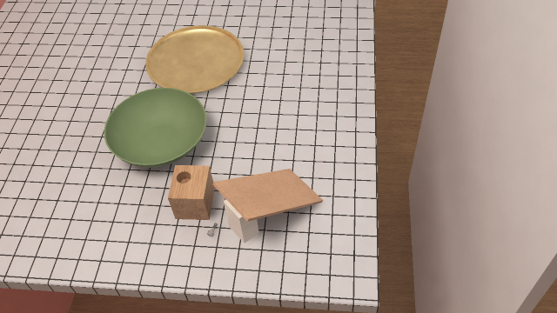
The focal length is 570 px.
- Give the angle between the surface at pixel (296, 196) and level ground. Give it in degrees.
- 33 deg.
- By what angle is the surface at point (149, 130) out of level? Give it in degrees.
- 2 deg.
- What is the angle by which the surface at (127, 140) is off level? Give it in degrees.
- 33 deg.
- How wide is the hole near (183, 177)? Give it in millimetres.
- 25 millimeters.
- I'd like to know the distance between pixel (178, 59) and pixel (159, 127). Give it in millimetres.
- 196 millimeters.
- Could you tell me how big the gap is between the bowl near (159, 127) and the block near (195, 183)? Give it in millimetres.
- 25 millimeters.
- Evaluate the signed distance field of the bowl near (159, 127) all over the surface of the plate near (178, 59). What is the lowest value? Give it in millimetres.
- 36 millimeters.
